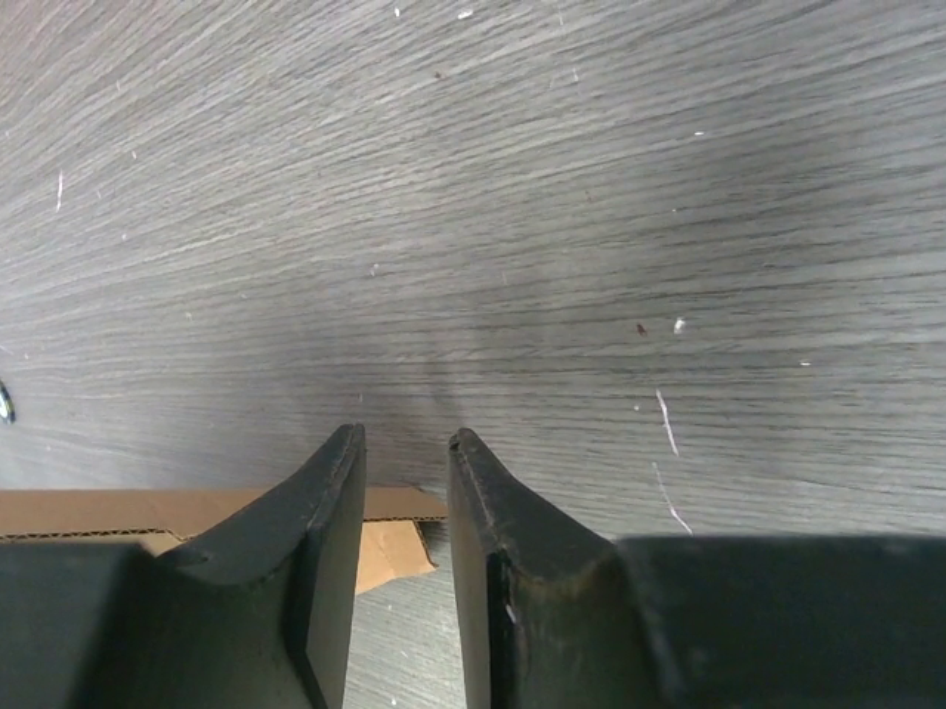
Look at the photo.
How far should the end effector advance along its axis to be level with the small white scratch near <655, 390>? Reply in plain English.
12 millimetres along the approach axis.
Give the horizontal offset in the image from the fingertips to the cardboard box near <154, 517>. Reply in plain English.
I'd say 63 millimetres to the left.
how far sideways is the small white scratch near <655, 390> from the tool tip
Reply in plain English.
Something like 61 millimetres to the right.
Could you estimate how far the cardboard box near <154, 517> is from the camera? Reply in plain English.
That's 162 millimetres.
